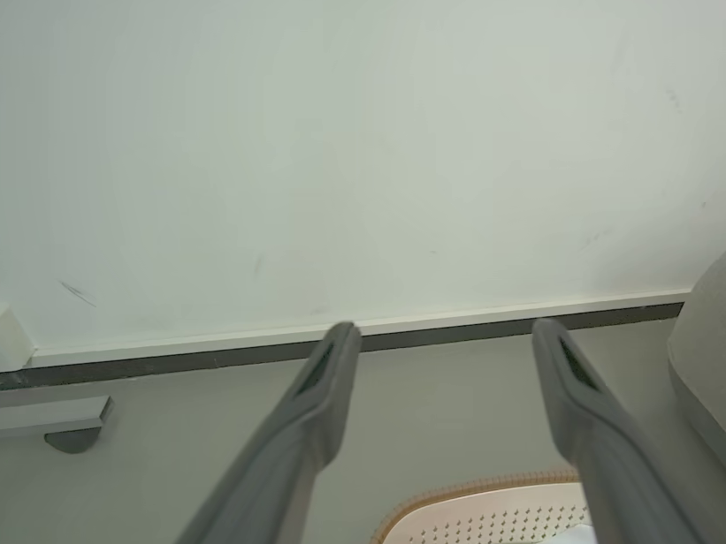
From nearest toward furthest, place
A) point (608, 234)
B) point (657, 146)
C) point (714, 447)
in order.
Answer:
point (714, 447)
point (657, 146)
point (608, 234)

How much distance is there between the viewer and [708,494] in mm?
503

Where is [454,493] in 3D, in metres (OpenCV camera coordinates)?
(0.090, 0.220, 0.407)

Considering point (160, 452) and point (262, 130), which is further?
point (160, 452)

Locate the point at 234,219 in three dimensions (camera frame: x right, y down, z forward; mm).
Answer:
(-182, -76, 674)

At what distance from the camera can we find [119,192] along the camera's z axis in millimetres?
647

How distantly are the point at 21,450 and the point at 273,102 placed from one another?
63.4 centimetres

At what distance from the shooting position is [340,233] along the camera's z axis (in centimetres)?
69.2

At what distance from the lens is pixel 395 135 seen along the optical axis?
0.615 m

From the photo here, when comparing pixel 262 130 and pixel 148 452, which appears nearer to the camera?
pixel 262 130

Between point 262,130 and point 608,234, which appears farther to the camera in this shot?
point 608,234

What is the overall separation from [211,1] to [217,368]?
1.845ft

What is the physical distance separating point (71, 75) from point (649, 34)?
73.7cm

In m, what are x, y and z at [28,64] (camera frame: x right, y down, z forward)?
(-0.383, -0.239, 0.563)

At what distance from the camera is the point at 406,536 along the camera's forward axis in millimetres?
408

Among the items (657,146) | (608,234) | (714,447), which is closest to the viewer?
(714,447)

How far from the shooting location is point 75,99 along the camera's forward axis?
23.01 inches

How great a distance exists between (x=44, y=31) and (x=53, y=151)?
142 mm

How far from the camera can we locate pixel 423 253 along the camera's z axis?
0.717m

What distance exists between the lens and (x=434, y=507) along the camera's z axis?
1.337 feet

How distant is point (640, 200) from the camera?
0.676m

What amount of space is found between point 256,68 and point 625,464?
0.605 metres

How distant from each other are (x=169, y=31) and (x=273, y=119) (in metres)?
0.143
